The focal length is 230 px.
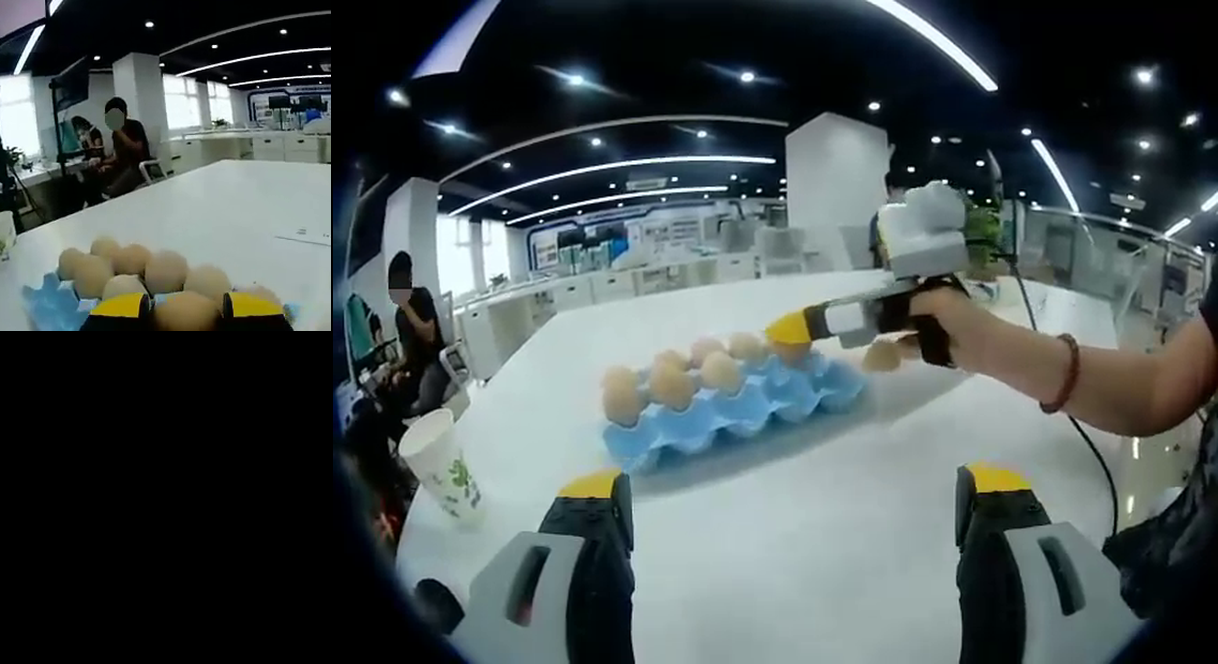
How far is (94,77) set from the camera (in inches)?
193.15

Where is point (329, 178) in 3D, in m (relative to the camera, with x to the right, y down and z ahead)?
(0.475, 0.025, 0.534)

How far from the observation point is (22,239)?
1.342ft

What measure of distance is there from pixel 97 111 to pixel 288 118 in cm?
461.0

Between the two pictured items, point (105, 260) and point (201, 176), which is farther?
point (201, 176)

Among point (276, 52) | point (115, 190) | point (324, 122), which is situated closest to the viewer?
point (115, 190)

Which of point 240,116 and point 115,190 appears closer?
point 115,190

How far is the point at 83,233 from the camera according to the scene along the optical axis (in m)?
0.415

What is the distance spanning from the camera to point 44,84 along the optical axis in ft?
13.613

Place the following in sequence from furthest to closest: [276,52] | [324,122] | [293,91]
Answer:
[293,91]
[276,52]
[324,122]

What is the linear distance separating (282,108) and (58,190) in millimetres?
5260

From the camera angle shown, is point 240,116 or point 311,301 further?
point 240,116

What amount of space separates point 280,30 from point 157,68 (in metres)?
2.619

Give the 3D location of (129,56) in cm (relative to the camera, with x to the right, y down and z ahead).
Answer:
(-75.4, -218.8, 410.8)

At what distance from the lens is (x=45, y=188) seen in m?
1.965

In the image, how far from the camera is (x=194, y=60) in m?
5.343

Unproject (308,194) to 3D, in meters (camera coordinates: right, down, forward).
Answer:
(0.329, 0.060, 0.442)

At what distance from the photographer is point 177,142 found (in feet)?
11.221

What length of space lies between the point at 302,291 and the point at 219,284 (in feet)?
0.349

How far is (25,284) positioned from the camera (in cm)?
24.5

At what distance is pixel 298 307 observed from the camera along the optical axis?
0.124 metres

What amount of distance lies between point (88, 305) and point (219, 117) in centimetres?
624.7

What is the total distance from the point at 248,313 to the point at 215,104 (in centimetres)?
633.3
